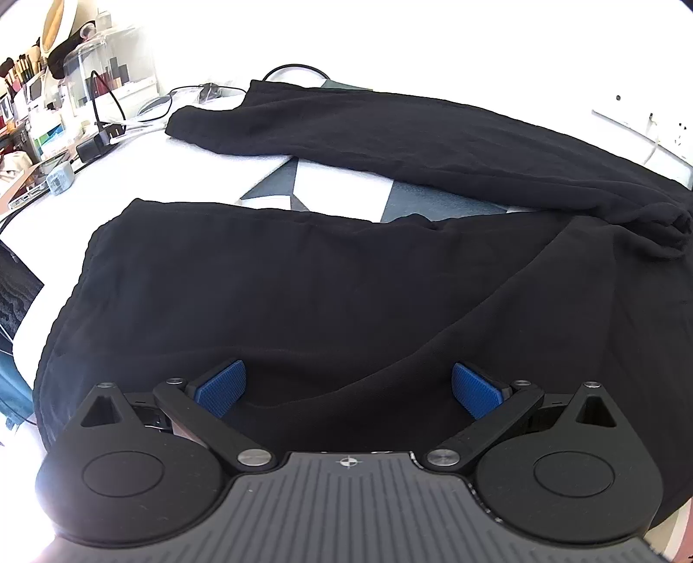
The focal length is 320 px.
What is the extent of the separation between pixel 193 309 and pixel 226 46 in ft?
1.928

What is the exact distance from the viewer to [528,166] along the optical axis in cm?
28.6

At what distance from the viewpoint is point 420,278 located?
192mm

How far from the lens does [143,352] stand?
15.6cm

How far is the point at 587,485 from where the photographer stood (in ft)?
0.136

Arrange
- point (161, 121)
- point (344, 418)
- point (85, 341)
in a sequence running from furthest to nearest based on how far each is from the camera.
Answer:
point (161, 121)
point (85, 341)
point (344, 418)

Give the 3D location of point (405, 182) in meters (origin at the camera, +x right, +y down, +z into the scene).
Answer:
(0.051, -0.093, 0.276)

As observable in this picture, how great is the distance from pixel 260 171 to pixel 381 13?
37.4cm

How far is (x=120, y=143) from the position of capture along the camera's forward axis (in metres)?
0.345

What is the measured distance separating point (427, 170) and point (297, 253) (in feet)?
0.476

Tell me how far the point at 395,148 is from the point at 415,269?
0.543ft

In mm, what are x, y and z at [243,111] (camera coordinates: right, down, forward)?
(-126, -211, 335)

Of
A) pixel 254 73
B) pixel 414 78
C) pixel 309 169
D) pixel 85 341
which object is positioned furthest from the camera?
pixel 254 73

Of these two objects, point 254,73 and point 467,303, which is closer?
point 467,303

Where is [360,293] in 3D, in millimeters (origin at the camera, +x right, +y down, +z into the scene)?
(7, 4, 186)

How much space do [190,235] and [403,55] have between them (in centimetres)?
46.0

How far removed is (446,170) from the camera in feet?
0.870

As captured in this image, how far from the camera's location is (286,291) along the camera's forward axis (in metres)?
0.187

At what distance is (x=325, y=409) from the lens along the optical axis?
136 millimetres

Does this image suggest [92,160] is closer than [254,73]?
Yes

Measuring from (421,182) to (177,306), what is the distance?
0.219 metres

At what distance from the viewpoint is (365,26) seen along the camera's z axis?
405 mm

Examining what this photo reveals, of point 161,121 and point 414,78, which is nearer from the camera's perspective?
point 161,121
